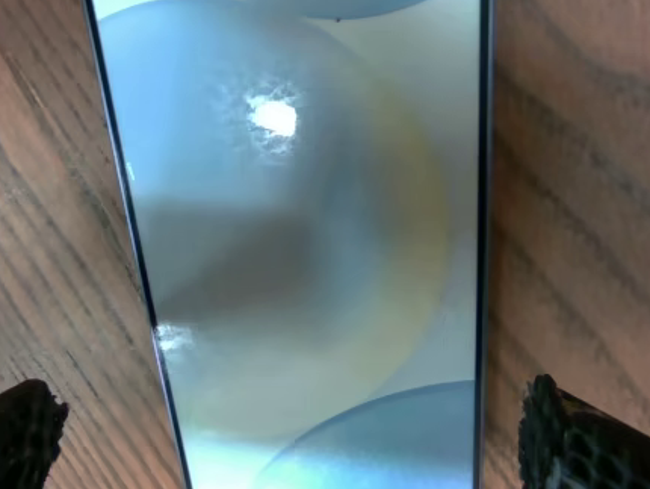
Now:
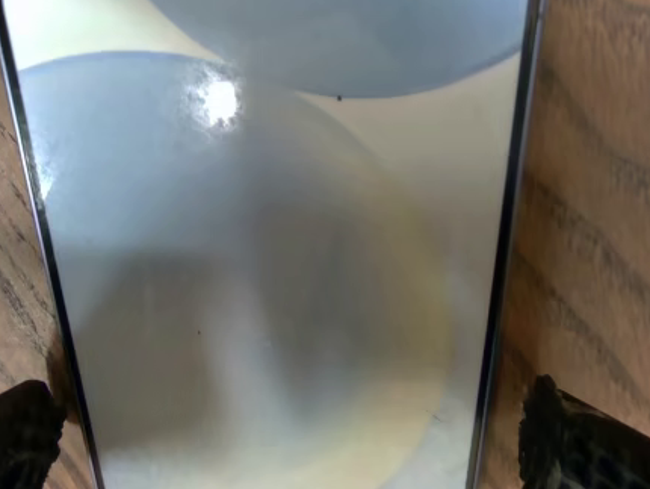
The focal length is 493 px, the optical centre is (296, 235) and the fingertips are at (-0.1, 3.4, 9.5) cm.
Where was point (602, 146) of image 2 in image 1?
[579, 56]
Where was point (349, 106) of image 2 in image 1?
[346, 26]
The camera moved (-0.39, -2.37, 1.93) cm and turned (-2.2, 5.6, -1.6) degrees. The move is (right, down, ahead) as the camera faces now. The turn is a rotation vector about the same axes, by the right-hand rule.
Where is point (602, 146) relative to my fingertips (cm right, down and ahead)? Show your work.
Match in image 1: (579, 56)
Lens distortion: small
Corrected for the turn = (579, 56) rotated by (2.2, -5.6, 1.6) degrees = (526, 51)
Shift in y = 51 - 146 = -95 px
Pixels from centre = 51 - 235 = -184 px
Depth = (focal length * move down - pixels from centre * move ahead) / shift = (493 * (-2.37) - (-184) * 1.93) / (-95) = (-1168.41 - (-355.12)) / (-95) = -813.29 / (-95) = 8.6 cm
Right of the camera = (x - centre x) * depth / focal length = (602 - 296) * 8.6 / 493 = 5.3 cm
Down from the camera = (y - centre y) * depth / focal length = (146 - 235) * 8.6 / 493 = -1.6 cm
Offset = (right, down, depth) - fingertips = (5.3, -1.6, 8.6) - (-0.1, 3.4, 9.5) = (5.4, -5.0, -0.9) cm
Would closing now pinch that exact spot? no
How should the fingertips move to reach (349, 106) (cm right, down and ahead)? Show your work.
Match in image 1: (346, 26)
Lens distortion: small
Corrected for the turn = (346, 26) rotated by (2.2, -5.6, 1.6) degrees = (304, 5)
Shift in y = 5 - 106 = -101 px
Pixels from centre = 5 - 235 = -230 px
Depth = (focal length * move down - pixels from centre * move ahead) / shift = (493 * (-2.37) - (-230) * 1.93) / (-101) = (-1168.41 - (-443.9)) / (-101) = -724.51 / (-101) = 7.2 cm
Right of the camera = (x - centre x) * depth / focal length = (349 - 296) * 7.2 / 493 = 0.8 cm
Down from the camera = (y - centre y) * depth / focal length = (106 - 235) * 7.2 / 493 = -1.9 cm
Offset = (right, down, depth) - fingertips = (0.8, -1.9, 7.2) - (-0.1, 3.4, 9.5) = (0.9, -5.3, -2.3) cm
Would closing now pinch that exact spot? no
